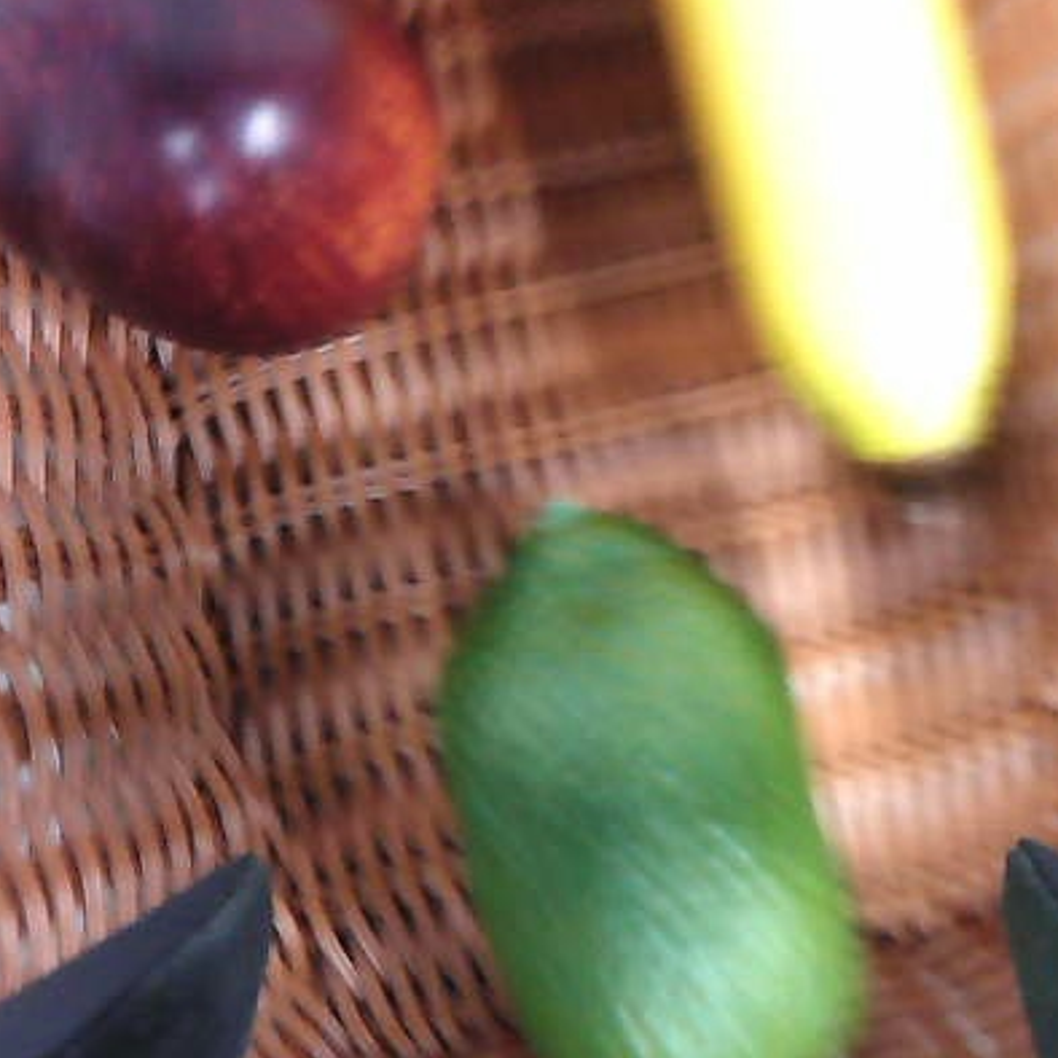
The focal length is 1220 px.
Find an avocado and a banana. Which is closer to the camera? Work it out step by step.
Avocado: pixel (645, 828), depth ~ 14.7 cm
Banana: pixel (839, 175), depth ~ 16.7 cm
Depths: 14.7 < 16.7
Answer: avocado
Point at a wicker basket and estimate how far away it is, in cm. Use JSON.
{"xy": [33, 696], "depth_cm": 16.4}
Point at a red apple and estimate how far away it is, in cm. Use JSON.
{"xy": [181, 135], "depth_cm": 14.7}
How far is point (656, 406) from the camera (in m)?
0.20
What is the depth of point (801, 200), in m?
0.17
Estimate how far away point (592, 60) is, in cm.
20.5
